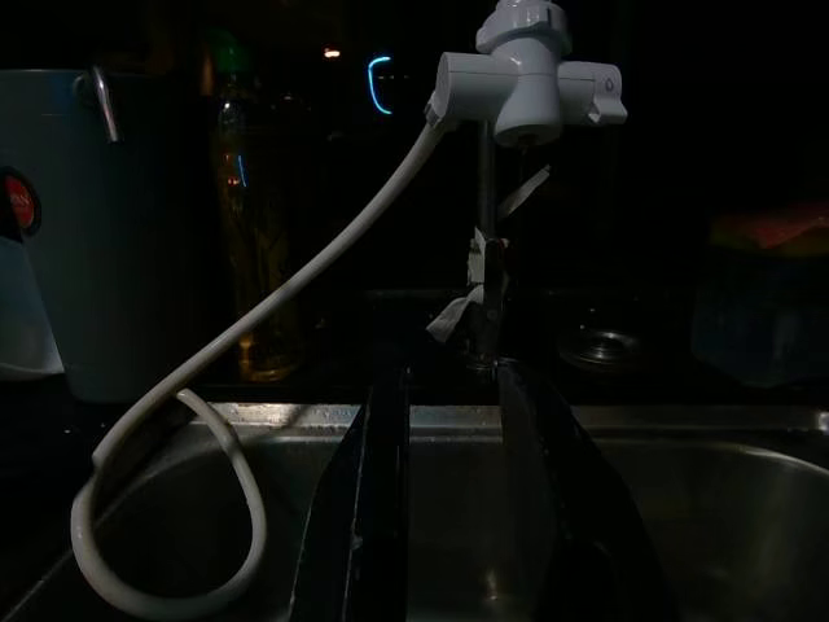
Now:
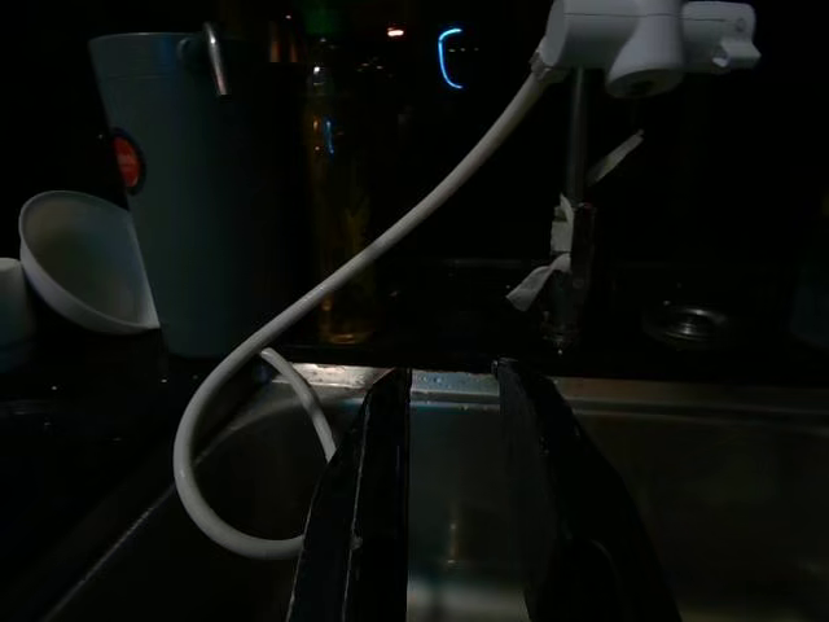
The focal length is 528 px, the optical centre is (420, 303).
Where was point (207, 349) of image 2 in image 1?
[117, 394]
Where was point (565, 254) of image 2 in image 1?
[480, 286]
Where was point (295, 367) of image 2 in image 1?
[215, 407]
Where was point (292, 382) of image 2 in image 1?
[210, 424]
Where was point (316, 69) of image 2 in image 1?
[227, 105]
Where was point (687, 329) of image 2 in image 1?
[600, 354]
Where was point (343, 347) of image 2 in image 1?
[265, 385]
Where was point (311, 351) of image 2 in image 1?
[231, 390]
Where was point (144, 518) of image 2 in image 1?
[36, 590]
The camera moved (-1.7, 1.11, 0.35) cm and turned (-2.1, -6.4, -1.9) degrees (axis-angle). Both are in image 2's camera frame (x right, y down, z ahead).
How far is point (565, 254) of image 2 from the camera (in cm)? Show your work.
In image 1: (480, 286)
Lens distortion: small
Corrected for the turn = (480, 286) rotated by (2.1, 6.4, 1.9) degrees = (542, 269)
Disparity in x = 542 - 565 = -23 px
Pixels from centre = 542 - 420 = 122 px
Depth = (focal length * move right - pixels from centre * move ahead) / disparity = (528 * (-1.7) - 122 * 0.35) / (-23) = (-897.6 - 42.7) / (-23) = -940.3 / (-23) = 40.9 cm
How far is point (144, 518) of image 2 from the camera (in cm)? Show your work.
In image 1: (36, 590)
Lens distortion: small
Corrected for the turn = (36, 590) rotated by (2.1, 6.4, 1.9) degrees = (117, 536)
Disparity in x = 117 - 144 = -27 px
Pixels from centre = 117 - 420 = -303 px
Depth = (focal length * move right - pixels from centre * move ahead) / disparity = (528 * (-1.7) - (-303) * 0.35) / (-27) = (-897.6 - (-106.05)) / (-27) = -791.55 / (-27) = 29.3 cm
